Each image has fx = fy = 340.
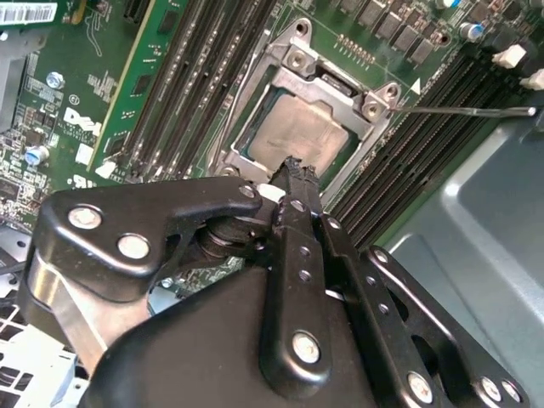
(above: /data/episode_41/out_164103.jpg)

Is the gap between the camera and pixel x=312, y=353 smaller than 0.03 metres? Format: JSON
{"answer": false}
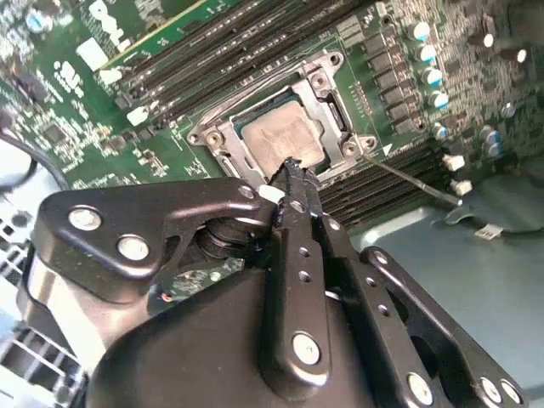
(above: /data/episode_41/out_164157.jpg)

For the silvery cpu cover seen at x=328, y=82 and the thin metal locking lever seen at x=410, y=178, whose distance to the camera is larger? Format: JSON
{"answer": "thin metal locking lever"}
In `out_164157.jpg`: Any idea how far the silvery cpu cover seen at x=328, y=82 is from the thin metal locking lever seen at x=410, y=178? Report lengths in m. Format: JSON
{"answer_m": 0.09}
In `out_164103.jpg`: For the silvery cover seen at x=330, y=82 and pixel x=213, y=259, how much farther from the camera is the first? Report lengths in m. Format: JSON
{"answer_m": 0.06}
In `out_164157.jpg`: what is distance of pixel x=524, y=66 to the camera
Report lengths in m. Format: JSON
{"answer_m": 0.19}
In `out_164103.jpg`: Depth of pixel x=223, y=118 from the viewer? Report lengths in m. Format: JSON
{"answer_m": 0.18}
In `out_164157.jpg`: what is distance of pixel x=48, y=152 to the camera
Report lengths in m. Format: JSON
{"answer_m": 0.21}
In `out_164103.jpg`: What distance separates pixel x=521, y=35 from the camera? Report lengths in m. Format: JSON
{"answer_m": 0.16}
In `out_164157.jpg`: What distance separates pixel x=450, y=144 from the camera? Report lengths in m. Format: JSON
{"answer_m": 0.20}
